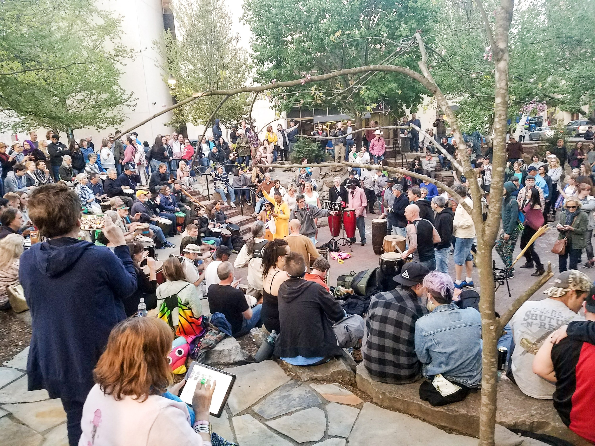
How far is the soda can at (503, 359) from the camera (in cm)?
382.2
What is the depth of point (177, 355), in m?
4.051
